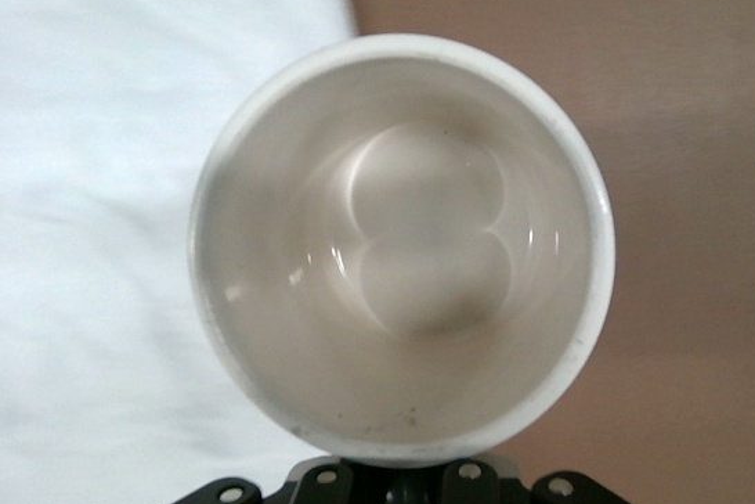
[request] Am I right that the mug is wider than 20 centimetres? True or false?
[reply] False
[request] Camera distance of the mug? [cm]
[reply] 20.4
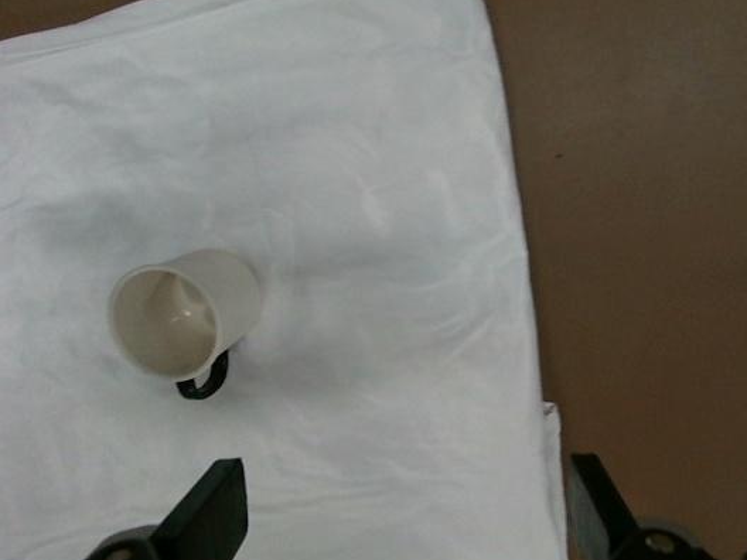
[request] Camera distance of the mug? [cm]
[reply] 49.6
